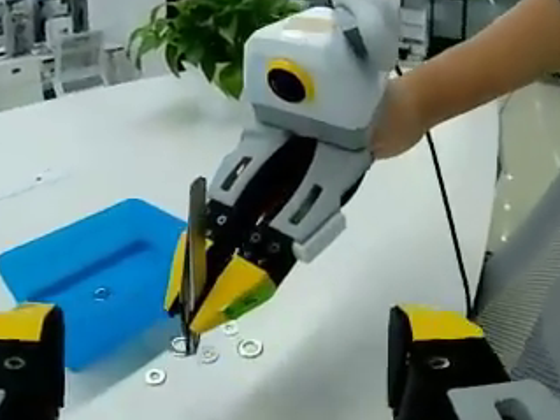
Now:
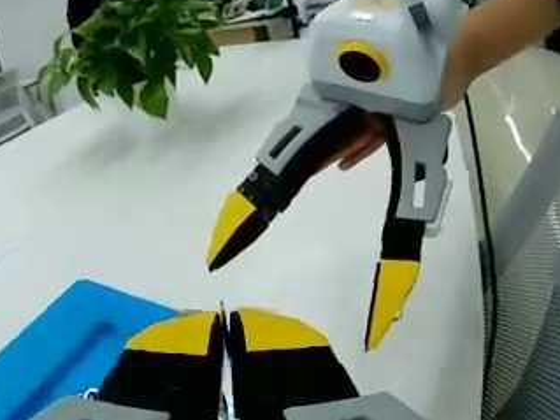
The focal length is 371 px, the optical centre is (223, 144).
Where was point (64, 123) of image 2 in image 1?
[137, 88]
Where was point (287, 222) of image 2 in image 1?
hidden
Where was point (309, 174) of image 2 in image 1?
moved
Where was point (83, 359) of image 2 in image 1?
[113, 264]
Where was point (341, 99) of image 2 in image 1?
moved
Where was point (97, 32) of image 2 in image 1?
[193, 9]
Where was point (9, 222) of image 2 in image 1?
[74, 153]
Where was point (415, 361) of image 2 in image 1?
hidden
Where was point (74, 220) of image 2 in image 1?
[135, 163]
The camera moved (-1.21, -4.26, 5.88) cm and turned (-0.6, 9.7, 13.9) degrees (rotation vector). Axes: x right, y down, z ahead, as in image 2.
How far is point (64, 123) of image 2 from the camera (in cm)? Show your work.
In image 1: (137, 88)
Lens distortion: too large to triangulate
Estimated depth ≈ 110.6 cm
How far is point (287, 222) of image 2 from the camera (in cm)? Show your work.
In image 1: hidden, so can't triangulate
Estimated depth ≈ 42.6 cm
